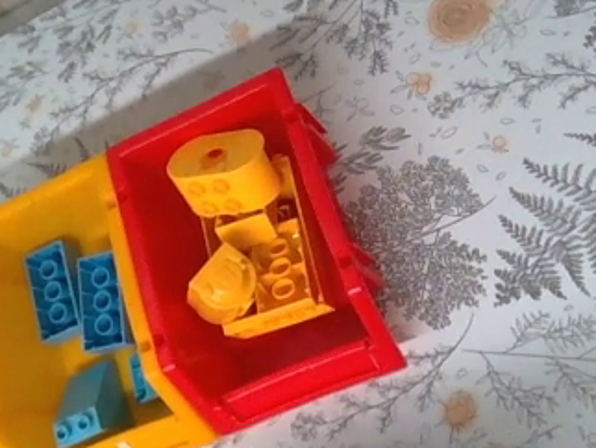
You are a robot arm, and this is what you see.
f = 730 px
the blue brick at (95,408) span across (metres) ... 0.041
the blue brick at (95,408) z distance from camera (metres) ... 0.440
